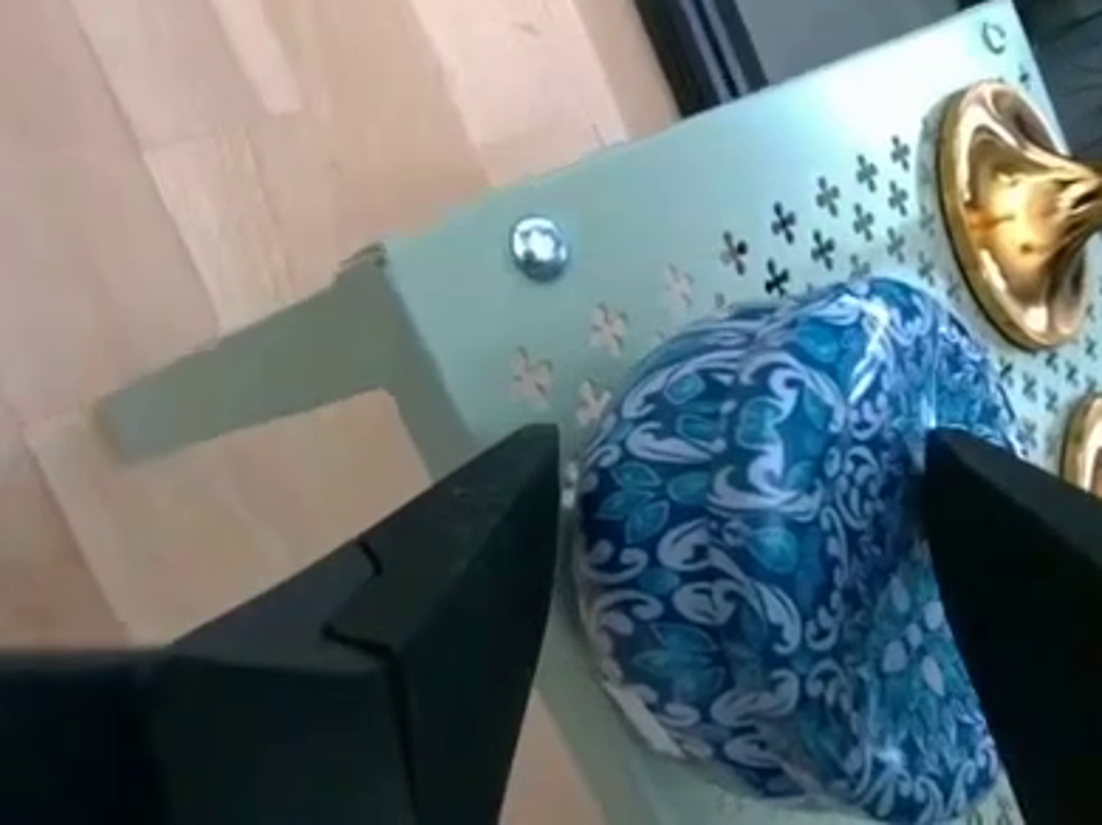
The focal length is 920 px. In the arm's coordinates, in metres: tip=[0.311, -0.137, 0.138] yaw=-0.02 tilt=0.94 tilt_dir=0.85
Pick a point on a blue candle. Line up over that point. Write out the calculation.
Blue candle: pixel (781, 518)
Where the gripper would land: (754, 466)
Error right in the picture ≈ -0.010 m, ignoring height (the point only appears right of the landing spot because of the viewpoint)
Error up in the picture ≈ -0.007 m
Picture right, in the arm's axes = (cos(yaw), sin(yaw)) = (cos(-0.02), sin(-0.02)) = (1.000, -0.020)
Picture up, in the arm's axes = (-sin(yaw), cos(yaw)) = (0.020, 1.000)
Move = error right · picture right + error up · picture up = -0.010 · (1.000, -0.020) + (-0.007) · (0.020, 1.000) = (-0.010, -0.007) m
New position = tip + move = (0.311, -0.137) + (-0.010, -0.007) = (0.301, -0.144) m
Distance to move = √((-0.010)² + (-0.007)²) = 0.012 m
Lined up already (within 0.02 m)? 0.012 < 0.02, so yes
